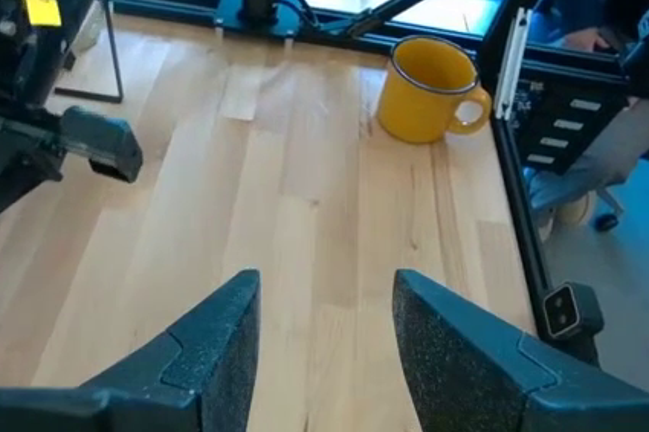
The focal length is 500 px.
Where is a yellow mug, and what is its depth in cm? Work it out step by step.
Pixel: (432, 74)
Edge pixels: (434, 38), (434, 141)
Span in pixels = 141 − 38 = 103 px
Physical span ≈ 13.3 cm
Depth = focal length × physical span / span in pixels = 500 × 13.3 / 103 = 64.6 cm
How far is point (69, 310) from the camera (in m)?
0.468
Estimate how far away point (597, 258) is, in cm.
167.0
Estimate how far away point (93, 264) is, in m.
0.500
